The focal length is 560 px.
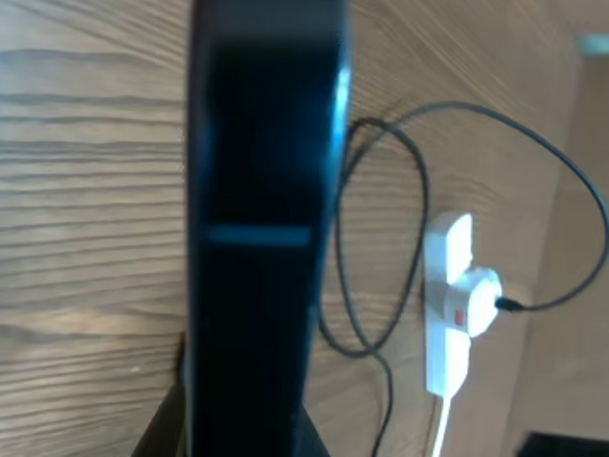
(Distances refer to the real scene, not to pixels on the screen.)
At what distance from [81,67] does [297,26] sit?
8.37 inches

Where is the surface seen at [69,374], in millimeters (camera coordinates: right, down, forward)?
(-110, 69, 247)

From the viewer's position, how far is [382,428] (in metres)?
0.565

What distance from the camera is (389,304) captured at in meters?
0.522

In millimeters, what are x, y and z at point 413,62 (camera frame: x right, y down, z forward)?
(88, -137, 474)

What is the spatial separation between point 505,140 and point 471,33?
18.4 centimetres

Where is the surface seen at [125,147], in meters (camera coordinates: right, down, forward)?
(-0.084, -0.038, 0.250)

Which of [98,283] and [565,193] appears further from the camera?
[565,193]

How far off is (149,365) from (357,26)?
10.52 inches

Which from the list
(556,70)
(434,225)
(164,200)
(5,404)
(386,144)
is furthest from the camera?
(556,70)

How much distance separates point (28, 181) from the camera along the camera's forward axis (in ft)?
0.697

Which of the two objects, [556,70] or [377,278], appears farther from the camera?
[556,70]

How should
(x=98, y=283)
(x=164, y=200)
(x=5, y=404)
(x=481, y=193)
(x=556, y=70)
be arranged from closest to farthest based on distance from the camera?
(x=5, y=404) < (x=98, y=283) < (x=164, y=200) < (x=481, y=193) < (x=556, y=70)

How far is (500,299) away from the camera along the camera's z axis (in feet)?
1.887

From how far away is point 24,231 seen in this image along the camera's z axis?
215 mm

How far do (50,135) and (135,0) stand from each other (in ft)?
0.245

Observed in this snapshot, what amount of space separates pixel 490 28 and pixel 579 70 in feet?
1.361

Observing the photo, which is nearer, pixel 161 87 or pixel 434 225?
pixel 161 87

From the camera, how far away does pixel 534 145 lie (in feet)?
2.679

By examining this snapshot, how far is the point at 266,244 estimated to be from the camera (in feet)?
0.154

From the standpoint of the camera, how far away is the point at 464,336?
0.621 m

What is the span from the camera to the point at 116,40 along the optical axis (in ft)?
0.774

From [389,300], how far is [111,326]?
31.0 centimetres
